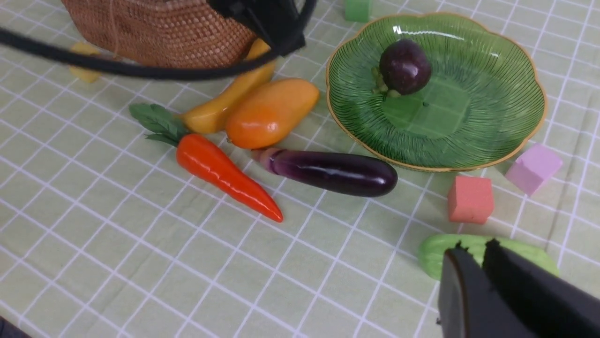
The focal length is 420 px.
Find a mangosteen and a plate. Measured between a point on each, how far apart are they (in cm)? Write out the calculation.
Mangosteen: pixel (405, 65), depth: about 48.3 cm
Plate: pixel (491, 122), depth: about 51.4 cm
Offset across the image: about 12.7 cm
Depth offset = 51.4 - 48.3 = 3.1 cm
Total distance = sqrt(offset across the image^2 + depth offset^2) = sqrt(12.7^2 + 3.1^2) = 13.1 cm
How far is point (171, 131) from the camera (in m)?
0.491
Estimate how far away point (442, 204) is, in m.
0.458
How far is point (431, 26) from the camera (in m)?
0.562
